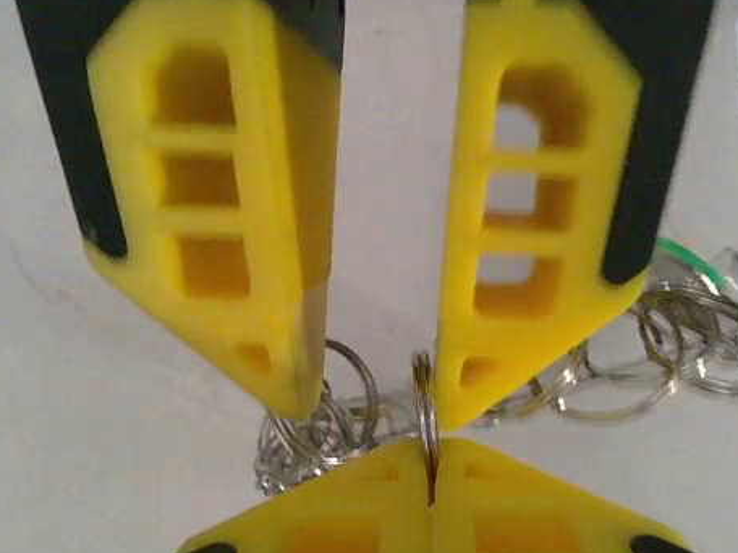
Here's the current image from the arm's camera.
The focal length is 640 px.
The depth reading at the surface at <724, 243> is 23.7cm.
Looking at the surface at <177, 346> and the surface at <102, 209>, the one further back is the surface at <177, 346>.
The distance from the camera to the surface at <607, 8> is 6.2cm.
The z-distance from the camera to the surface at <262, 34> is 7.1cm.
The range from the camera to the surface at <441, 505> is 7.2cm.
